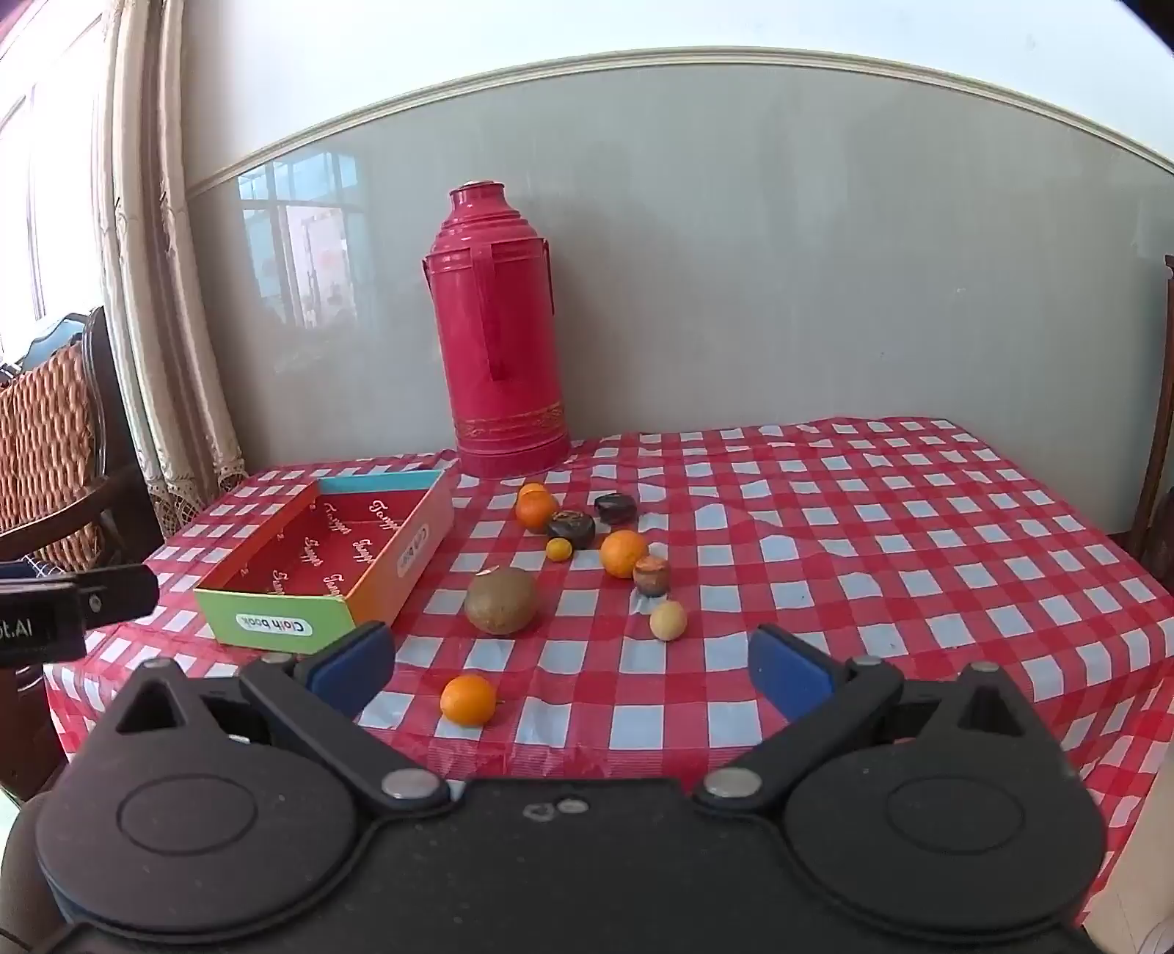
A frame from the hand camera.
Query: which is bigger, the small orange located at (467, 700) or the kiwi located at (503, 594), in real life?
Result: The kiwi.
Query: Pick the pale small ball as your reference: is the small orange located at (467, 700) to the left or to the right in the frame?
Result: Left.
Query: Which way does the small orange located at (467, 700) have to go in the picture to reach the tiny orange fruit located at (532, 508)? Up or down?
Result: Up.
